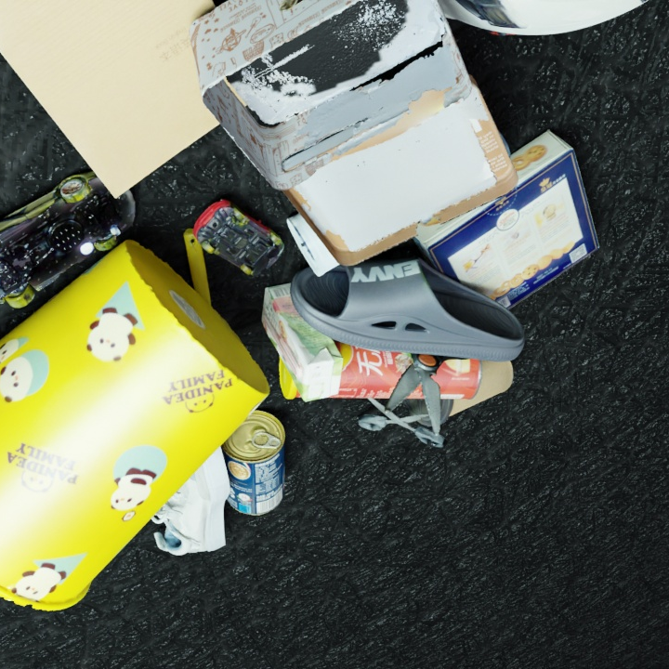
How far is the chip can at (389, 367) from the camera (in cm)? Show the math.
Edge pixels: (278, 370), (481, 370)
True size across the line of sight ≈ 22.5 cm
Size in pixels = 481 - 278 = 203 px
Focal length ≈ 850 px
Distance = focal length × true size / size in pixels = 850 × 22.5 / 203 = 94.2 cm
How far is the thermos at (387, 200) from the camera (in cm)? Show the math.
Edge pixels: (292, 236), (502, 140)
True size across the line of sight ≈ 22.2 cm
Size in pixels = √((502 - 292)² + (236 - 140)²) = 231 px
Distance = focal length × true size / size in pixels = 850 × 22.2 / 231 = 81.7 cm
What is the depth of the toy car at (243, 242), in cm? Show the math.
Edge pixels: (201, 213), (274, 262)
True size across the line of sight ≈ 8.3 cm
Size in pixels = √((274 - 201)² + (262 - 213)²) = 88 px
Distance = focal length × true size / size in pixels = 850 × 8.3 / 88 = 80.2 cm
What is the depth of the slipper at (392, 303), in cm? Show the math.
Edge pixels: (291, 299), (519, 321)
True size across the line of sight ≈ 23.3 cm
Size in pixels = √((519 - 291)² + (321 - 299)²) = 229 px
Distance = focal length × true size / size in pixels = 850 × 23.3 / 229 = 86.5 cm
